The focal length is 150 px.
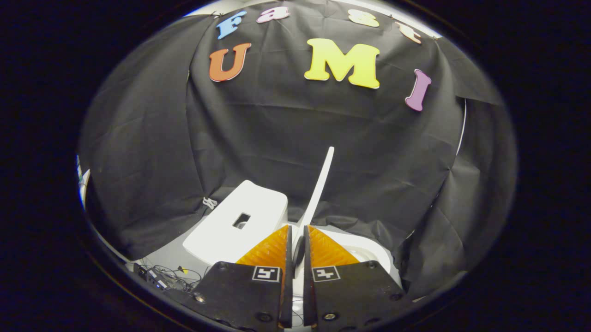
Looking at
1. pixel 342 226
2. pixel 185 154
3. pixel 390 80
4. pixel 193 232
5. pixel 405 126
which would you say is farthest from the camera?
pixel 342 226

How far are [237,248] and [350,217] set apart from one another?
3.528 feet

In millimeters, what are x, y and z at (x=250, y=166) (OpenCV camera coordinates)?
(-396, -20, 1144)

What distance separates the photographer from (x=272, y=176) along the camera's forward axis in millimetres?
1135

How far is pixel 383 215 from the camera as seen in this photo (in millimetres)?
1006

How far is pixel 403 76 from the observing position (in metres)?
0.492

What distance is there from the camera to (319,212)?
3.978 ft

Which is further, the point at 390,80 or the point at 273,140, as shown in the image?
the point at 273,140

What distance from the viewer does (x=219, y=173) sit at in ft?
4.030

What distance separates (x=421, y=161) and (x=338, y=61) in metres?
0.845

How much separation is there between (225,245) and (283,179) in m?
0.844

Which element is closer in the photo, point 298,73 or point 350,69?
point 350,69

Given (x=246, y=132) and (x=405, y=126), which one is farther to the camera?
(x=246, y=132)

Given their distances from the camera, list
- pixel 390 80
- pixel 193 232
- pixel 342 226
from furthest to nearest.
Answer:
pixel 342 226 → pixel 390 80 → pixel 193 232

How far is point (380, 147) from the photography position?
0.801m

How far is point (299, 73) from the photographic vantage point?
676 millimetres

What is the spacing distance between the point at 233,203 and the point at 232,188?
36.29 inches

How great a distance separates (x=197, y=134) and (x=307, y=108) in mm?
925

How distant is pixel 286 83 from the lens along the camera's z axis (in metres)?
0.736

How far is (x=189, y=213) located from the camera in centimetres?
101.9

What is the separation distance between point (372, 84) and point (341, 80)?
0.170 meters

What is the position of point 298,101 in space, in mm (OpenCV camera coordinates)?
(-7, -448, 783)

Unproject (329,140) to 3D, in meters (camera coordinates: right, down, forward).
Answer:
(0.178, -0.192, 0.865)
